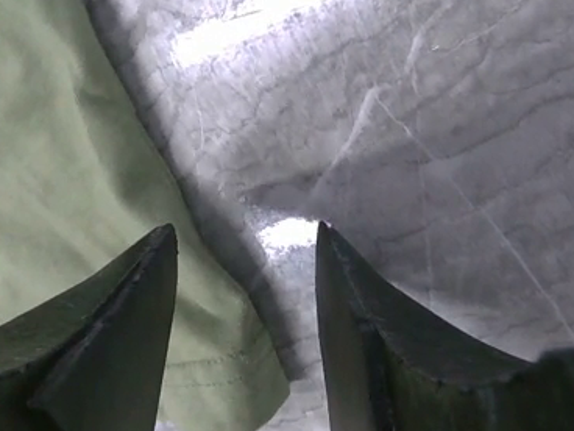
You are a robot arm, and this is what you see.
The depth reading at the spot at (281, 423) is 18.7 cm.
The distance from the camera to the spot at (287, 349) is 17.3 cm.
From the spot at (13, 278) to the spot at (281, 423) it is 10.1 cm.
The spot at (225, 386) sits 17.2 cm from the camera.
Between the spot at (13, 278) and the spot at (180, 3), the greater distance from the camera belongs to the spot at (13, 278).
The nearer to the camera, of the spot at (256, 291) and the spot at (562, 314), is the spot at (562, 314).
